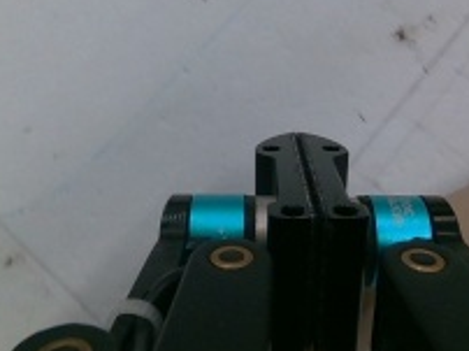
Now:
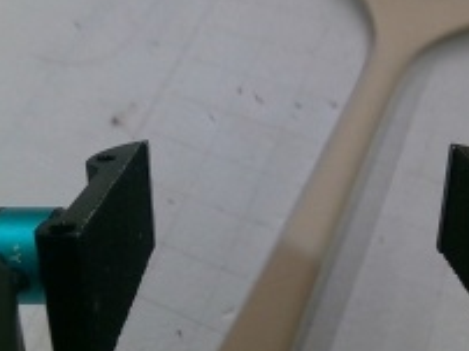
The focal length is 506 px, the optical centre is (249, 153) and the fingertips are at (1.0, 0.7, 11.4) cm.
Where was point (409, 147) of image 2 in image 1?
out of view
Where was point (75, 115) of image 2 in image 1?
[343, 8]
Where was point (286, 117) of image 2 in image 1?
out of view
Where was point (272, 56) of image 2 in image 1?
out of view
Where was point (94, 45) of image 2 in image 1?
out of view
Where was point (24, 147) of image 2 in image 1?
[262, 34]
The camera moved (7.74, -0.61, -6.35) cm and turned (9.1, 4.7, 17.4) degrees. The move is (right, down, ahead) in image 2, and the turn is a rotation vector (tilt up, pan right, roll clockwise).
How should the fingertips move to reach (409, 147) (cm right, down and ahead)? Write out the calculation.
In image 1: out of view, so can't triangulate
Estimated depth ~ 19.5 cm
Right of the camera = (x - centre x) * depth / focal length = (409 - 249) * 19.5 / 506 = 6.2 cm
Down from the camera = (y - centre y) * depth / focal length = (147 - 153) * 19.5 / 506 = -0.2 cm
From the fingertips = (right, down, depth) - fingertips = (6.2, -0.2, 19.5) - (1.0, 0.7, 11.4) = (5.2, -0.9, 8.1) cm
Between the fingers? no
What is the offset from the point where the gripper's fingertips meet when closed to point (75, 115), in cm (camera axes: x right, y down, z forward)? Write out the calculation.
In image 1: (343, 8)
Lens distortion: small
Without the rotation = (343, 8) rotated by (-9.1, -4.7, -17.4) degrees = (265, 77)
Disparity in x = 265 - 75 = 190 px
Pixels from centre = 265 - 249 = 16 px
Depth = (focal length * move right - pixels from centre * move ahead) / disparity = (506 * 7.74 - 16 * (-6.35)) / 190 = (3916.44 - (-101.6)) / 190 = 4018.04 / 190 = 21.1 cm
Right of the camera = (x - centre x) * depth / focal length = (75 - 249) * 21.1 / 506 = -7.3 cm
Down from the camera = (y - centre y) * depth / focal length = (115 - 153) * 21.1 / 506 = -1.6 cm
From the fingertips = (right, down, depth) - fingertips = (-7.3, -1.6, 21.1) - (1.0, 0.7, 11.4) = (-8.3, -2.3, 9.7) cm
Between the fingers? no
